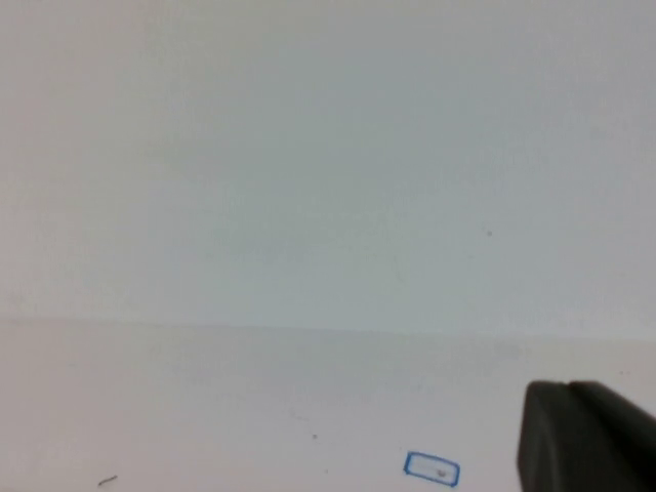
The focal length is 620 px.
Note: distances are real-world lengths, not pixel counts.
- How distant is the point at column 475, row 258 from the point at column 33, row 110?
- 39.3 centimetres
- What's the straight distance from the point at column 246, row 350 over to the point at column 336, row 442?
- 13.6 centimetres
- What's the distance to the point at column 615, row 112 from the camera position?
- 50.0 centimetres
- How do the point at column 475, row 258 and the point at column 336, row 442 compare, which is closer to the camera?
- The point at column 336, row 442
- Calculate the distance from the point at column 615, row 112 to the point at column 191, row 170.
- 34.8 centimetres
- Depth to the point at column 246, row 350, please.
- 56.3 centimetres
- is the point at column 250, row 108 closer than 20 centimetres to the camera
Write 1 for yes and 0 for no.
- 0
